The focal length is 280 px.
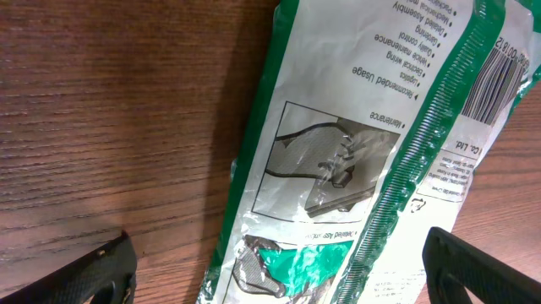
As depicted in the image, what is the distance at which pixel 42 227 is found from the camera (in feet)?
0.286

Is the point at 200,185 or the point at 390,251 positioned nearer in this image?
the point at 200,185

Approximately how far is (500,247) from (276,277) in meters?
0.188

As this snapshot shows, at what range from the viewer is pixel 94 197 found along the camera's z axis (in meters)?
0.090

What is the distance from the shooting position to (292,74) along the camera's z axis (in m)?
0.083

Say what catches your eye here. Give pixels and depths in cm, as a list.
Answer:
- packet (355, 160): 10.0 cm
- barcode (499, 71): 11.1 cm

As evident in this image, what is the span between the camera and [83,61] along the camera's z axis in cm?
7.7

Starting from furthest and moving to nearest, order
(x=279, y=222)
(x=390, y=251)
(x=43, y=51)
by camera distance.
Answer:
1. (x=390, y=251)
2. (x=279, y=222)
3. (x=43, y=51)

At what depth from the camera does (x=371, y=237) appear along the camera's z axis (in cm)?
12.3

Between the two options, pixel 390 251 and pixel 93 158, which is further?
pixel 390 251

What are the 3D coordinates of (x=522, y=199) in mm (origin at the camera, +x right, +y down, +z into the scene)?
(172, 32, 185)

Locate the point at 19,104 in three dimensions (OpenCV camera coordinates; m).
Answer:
(-0.069, -0.013, 0.075)

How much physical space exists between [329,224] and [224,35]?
0.077 meters

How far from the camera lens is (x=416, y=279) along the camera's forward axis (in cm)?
8.6

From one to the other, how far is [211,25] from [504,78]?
0.120 metres

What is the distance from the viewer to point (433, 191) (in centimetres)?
12.5

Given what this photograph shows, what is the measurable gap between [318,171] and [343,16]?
49 millimetres

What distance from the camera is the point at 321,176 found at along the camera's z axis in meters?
0.096
